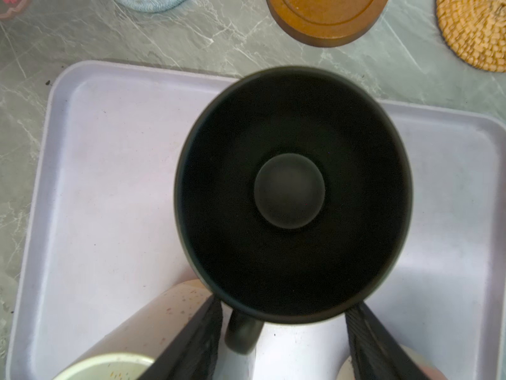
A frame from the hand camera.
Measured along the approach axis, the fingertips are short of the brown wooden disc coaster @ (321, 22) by 6.0 inches.
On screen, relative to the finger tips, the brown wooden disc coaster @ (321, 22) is higher.
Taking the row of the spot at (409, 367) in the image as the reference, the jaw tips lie above it.
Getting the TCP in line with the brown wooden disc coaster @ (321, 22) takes 1.3 inches right and 4.7 inches up.
